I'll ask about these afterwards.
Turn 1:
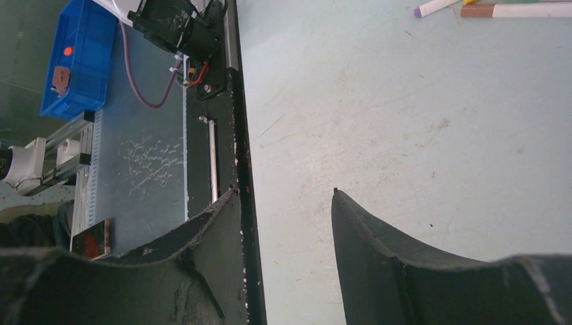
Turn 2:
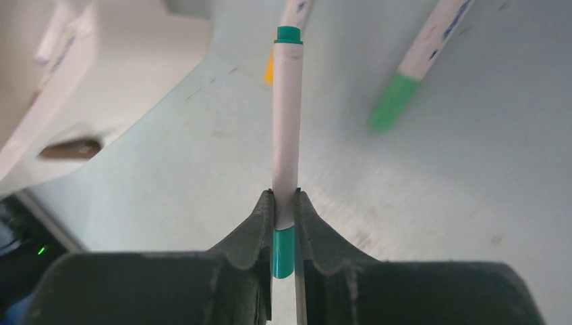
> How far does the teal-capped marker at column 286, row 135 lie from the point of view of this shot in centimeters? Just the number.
12.9
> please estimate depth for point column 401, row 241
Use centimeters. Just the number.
17.4
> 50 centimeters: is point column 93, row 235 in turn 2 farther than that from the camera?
No
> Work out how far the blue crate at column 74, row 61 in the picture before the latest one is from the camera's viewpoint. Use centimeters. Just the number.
71.7
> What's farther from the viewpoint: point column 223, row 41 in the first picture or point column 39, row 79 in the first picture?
point column 39, row 79 in the first picture
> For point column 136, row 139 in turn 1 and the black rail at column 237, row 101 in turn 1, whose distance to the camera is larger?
point column 136, row 139 in turn 1
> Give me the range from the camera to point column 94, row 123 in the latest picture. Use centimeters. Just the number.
20.5
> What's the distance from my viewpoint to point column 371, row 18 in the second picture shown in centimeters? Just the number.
14.5
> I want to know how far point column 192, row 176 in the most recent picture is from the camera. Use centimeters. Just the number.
23.6
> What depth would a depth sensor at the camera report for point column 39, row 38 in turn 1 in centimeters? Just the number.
149.2
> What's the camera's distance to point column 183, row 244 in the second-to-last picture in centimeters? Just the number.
7.9
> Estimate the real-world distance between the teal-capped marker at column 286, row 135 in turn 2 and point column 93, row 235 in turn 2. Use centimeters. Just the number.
32.7
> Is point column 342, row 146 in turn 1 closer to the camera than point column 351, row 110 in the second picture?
No
